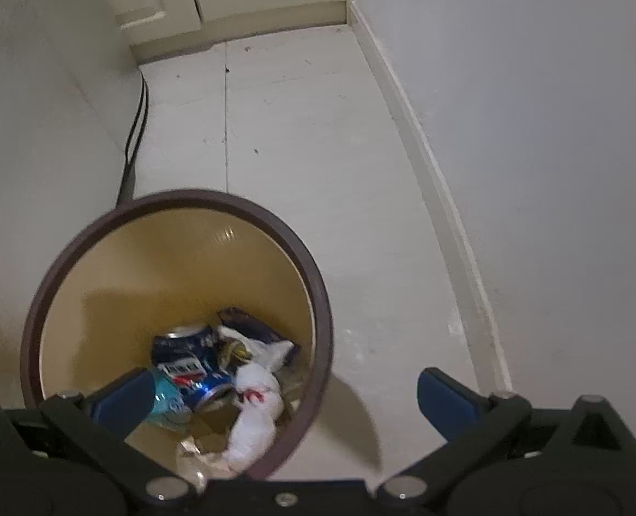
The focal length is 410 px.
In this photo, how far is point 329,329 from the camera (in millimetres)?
265

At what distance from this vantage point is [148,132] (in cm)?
75.6

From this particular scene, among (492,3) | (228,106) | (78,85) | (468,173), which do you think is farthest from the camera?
(228,106)

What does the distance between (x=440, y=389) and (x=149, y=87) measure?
95.0 cm

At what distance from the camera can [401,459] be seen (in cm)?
45.2

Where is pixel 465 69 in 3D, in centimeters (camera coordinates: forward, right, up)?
(41.8, 17.6, 22.1)

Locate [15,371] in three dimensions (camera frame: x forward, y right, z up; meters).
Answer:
(0.344, -0.334, -0.125)

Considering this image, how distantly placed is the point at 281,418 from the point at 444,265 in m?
0.320

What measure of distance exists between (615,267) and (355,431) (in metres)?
0.358

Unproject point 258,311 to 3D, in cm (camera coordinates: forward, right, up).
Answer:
(45.7, -6.7, -6.1)

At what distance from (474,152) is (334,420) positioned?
0.371 meters

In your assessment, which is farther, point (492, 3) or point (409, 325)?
point (409, 325)

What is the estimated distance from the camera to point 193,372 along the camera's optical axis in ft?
1.413

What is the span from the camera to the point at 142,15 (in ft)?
2.491

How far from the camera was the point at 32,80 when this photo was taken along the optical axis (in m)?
0.409

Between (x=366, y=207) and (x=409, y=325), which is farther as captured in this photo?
(x=366, y=207)

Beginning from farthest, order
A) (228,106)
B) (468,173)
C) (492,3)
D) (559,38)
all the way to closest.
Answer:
1. (228,106)
2. (468,173)
3. (492,3)
4. (559,38)

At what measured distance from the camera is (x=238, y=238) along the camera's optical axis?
13.60 inches

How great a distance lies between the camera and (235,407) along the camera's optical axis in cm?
45.8

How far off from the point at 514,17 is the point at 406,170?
0.388m

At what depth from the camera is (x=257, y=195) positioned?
65.6 cm

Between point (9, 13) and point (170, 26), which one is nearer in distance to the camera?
point (9, 13)

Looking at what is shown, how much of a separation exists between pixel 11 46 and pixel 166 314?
414 mm
